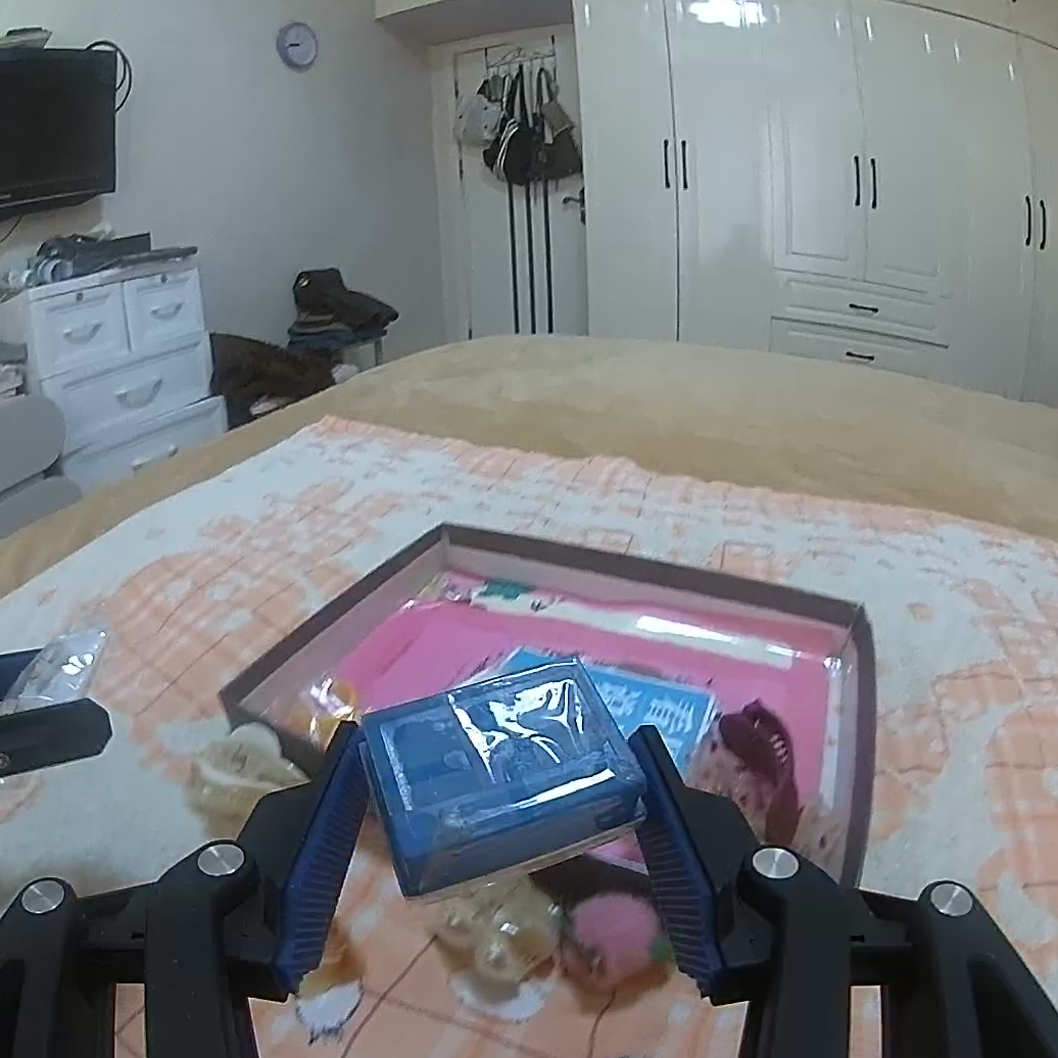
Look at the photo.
| blue plastic-wrapped packet (x, y) | (505, 772) |
| pixel of the open brown box | (647, 568) |
| pixel of the pink pompom | (612, 930) |
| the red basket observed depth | Not in view |
